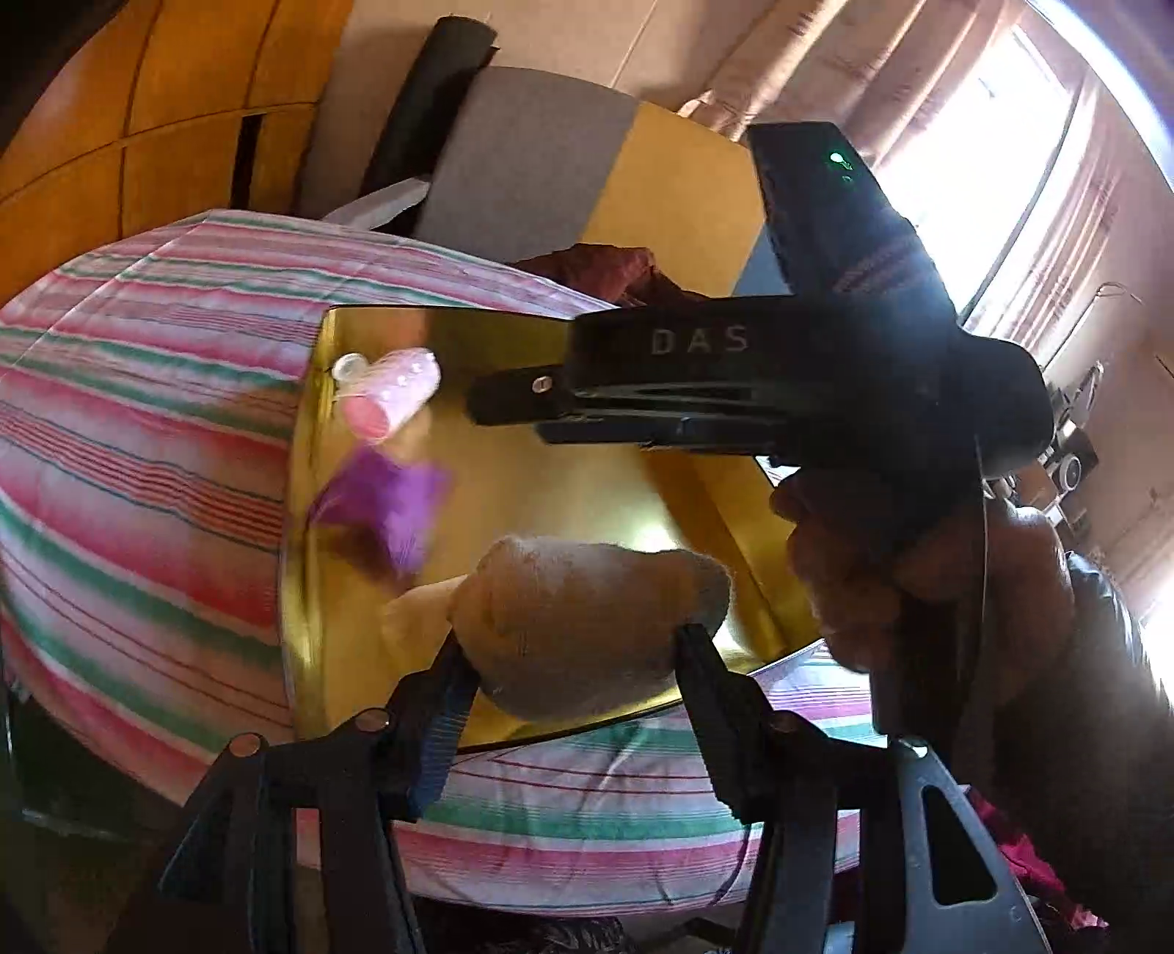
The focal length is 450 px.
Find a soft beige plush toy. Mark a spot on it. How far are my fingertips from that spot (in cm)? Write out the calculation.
Where the fingertips would meet: pixel (575, 631), depth: about 13.1 cm
Soft beige plush toy: pixel (588, 617), depth: about 10.5 cm
Forward = object depth - fingertip depth = 10.5 - 13.1 = -2.6 cm
Right of the fingertips: about 0.3 cm
Down from the fingertips: about -1.0 cm
Distance = sqrt(forward^2 + right^2 + down^2) = sqrt((-2.6)^2 + 0.3^2 + (-1.0)^2) = 2.8 cm
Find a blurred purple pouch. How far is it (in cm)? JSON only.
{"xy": [389, 514], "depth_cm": 20.8}
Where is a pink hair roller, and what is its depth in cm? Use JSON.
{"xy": [389, 397], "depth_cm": 23.7}
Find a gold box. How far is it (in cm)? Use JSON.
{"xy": [558, 500], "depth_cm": 27.8}
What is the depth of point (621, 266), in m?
0.60
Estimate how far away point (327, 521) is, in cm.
20.4
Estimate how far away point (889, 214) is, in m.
0.07
